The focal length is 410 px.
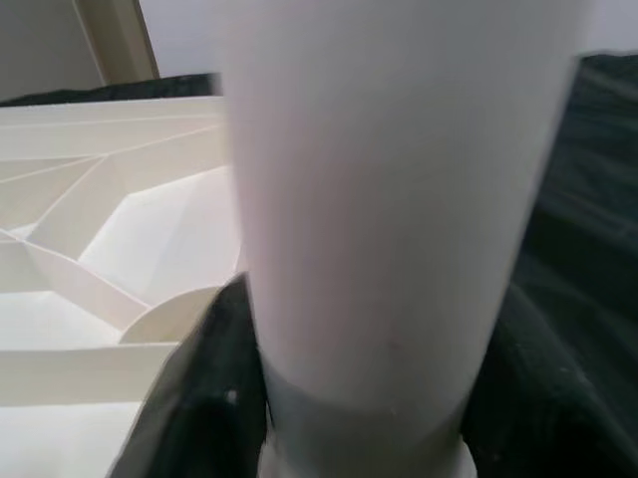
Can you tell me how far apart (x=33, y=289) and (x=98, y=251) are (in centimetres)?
4.3

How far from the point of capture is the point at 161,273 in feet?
0.739

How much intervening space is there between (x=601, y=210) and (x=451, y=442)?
0.230 m

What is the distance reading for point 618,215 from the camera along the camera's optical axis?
23.0cm

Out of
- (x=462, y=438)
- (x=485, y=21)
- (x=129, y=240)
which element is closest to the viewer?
(x=485, y=21)

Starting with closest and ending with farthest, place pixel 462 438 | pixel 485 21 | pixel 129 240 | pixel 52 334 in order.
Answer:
1. pixel 485 21
2. pixel 462 438
3. pixel 52 334
4. pixel 129 240

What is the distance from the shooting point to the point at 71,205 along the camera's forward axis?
25.5cm

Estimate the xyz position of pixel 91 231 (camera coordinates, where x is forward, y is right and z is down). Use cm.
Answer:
(25.7, -14.5, -0.1)

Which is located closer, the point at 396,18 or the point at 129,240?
the point at 396,18

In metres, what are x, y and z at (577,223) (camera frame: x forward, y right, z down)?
(0.226, 0.147, -0.005)

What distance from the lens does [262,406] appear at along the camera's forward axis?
6.4 centimetres

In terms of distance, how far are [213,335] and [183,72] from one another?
55.8 centimetres

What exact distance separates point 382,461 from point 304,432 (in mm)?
13

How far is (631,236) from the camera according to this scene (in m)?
0.213

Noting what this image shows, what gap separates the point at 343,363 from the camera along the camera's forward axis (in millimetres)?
54

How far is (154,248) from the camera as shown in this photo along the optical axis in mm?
246

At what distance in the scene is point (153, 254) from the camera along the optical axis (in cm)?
24.1

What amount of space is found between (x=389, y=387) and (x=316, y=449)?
0.059ft

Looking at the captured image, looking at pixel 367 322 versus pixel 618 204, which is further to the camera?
pixel 618 204

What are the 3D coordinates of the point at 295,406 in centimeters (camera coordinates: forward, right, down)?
(6.1, -0.3, 2.6)

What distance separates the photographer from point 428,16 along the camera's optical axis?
0.042m

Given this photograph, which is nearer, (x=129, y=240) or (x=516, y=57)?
(x=516, y=57)
